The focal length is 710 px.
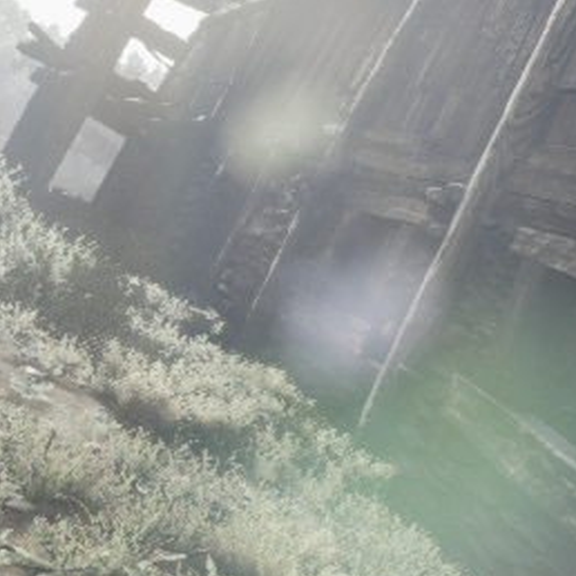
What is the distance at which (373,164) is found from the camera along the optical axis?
693 centimetres

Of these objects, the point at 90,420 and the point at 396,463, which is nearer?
the point at 90,420

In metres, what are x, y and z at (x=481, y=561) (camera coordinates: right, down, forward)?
(1.11, 1.53, 4.22)

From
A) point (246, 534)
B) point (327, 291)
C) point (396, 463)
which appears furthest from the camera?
point (327, 291)

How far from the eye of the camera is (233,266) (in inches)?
343

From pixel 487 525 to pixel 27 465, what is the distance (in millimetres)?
2702

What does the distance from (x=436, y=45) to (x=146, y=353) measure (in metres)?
4.17

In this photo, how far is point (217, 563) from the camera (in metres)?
3.07

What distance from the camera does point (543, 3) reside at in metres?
5.78

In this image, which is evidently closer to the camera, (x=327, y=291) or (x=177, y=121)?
(x=327, y=291)

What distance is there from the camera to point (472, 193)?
5.41m

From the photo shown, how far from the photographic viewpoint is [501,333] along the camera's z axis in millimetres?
4748

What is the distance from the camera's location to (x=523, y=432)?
4245 millimetres

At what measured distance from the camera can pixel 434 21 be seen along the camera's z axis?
7187 mm

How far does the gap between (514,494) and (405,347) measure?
1.39 meters

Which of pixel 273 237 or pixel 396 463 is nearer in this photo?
pixel 396 463

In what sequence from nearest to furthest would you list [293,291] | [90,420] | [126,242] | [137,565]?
1. [137,565]
2. [90,420]
3. [293,291]
4. [126,242]

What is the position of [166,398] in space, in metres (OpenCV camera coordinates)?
(-0.69, 0.61, 4.24)

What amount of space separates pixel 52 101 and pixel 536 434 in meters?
11.3

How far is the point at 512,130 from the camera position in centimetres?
532

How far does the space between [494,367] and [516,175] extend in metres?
1.50

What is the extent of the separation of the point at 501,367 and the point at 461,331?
469 millimetres

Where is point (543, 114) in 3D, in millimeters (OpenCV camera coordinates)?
(1951, -1328, 5239)
